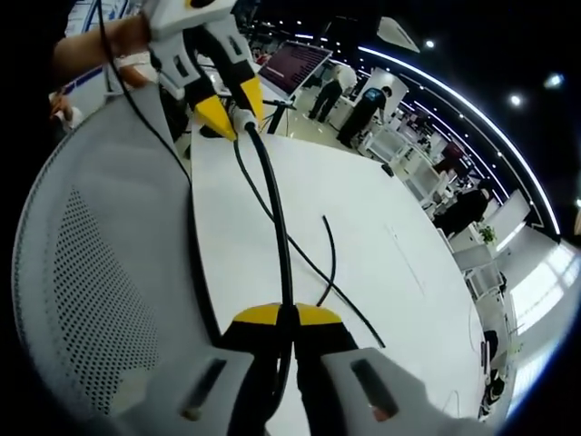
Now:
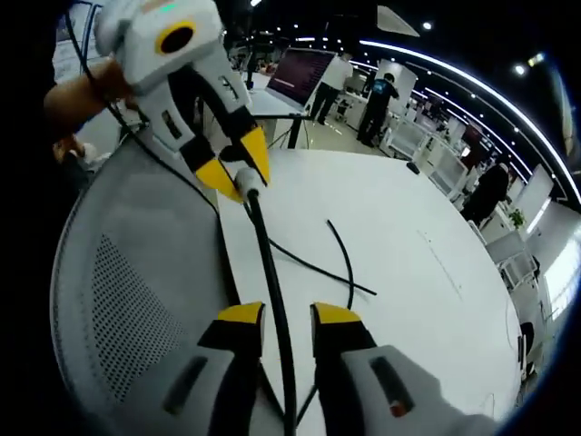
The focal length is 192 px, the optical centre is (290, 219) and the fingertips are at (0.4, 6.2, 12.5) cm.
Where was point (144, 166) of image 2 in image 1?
[129, 126]
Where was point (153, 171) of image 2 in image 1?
[137, 133]
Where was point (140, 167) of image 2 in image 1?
[124, 126]
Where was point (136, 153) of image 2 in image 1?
[124, 109]
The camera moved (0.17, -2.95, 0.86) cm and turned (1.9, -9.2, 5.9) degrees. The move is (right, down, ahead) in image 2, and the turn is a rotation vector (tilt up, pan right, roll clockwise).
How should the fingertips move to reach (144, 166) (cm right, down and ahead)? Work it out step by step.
Same point in image 1: (129, 126)
Lens distortion: too large to triangulate
Estimated depth ≈ 18.5 cm
Right of the camera ≈ -18.4 cm
Down from the camera ≈ -6.7 cm
Offset = (right, down, depth) − fingertips = (-18.4, -6.7, 18.5) − (0.4, 6.2, 12.5) = (-18.8, -12.9, 6.0) cm
Would closing now pinch that exact spot? no
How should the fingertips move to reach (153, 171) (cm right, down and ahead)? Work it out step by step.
Same point in image 1: (137, 133)
Lens distortion: too large to triangulate
Estimated depth ≈ 20.4 cm
Right of the camera ≈ -18.2 cm
Down from the camera ≈ -6.5 cm
Offset = (right, down, depth) − fingertips = (-18.2, -6.5, 20.4) − (0.4, 6.2, 12.5) = (-18.6, -12.7, 7.9) cm
Would closing now pinch that exact spot? no
